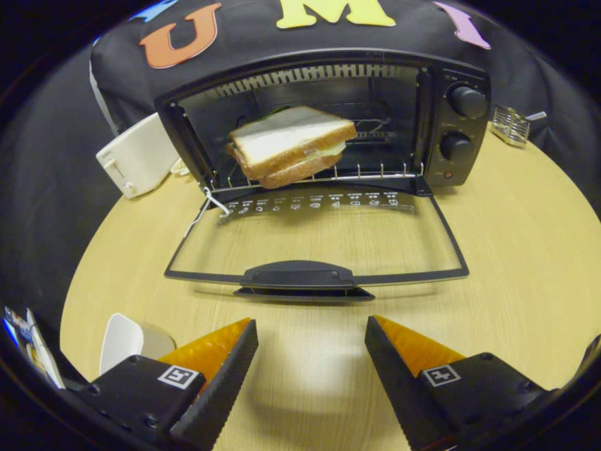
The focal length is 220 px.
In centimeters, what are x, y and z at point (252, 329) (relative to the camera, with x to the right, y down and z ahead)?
(-3.4, 8.0, 13.1)

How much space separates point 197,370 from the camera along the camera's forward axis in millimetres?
72

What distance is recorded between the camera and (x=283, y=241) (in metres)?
0.221

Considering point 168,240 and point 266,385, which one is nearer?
point 266,385

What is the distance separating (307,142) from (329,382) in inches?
8.78

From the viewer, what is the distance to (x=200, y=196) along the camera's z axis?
1.079ft

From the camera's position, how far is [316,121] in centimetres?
20.2

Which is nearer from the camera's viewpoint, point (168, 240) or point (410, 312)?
point (410, 312)

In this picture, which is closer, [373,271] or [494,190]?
[373,271]

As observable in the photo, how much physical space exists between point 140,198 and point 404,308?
1.755ft

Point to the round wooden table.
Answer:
(518,260)

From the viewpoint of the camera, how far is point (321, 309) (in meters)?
0.161

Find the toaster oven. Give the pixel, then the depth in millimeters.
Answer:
[459,124], 149 millimeters

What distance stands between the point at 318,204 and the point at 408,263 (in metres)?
0.127

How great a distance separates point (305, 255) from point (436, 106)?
0.208 meters

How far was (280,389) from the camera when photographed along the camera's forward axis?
0.114 meters

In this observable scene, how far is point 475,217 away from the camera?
19.7cm

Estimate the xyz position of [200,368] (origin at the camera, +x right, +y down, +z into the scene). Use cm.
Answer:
(-4.9, 7.6, 7.4)

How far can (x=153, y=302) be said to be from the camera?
189 millimetres
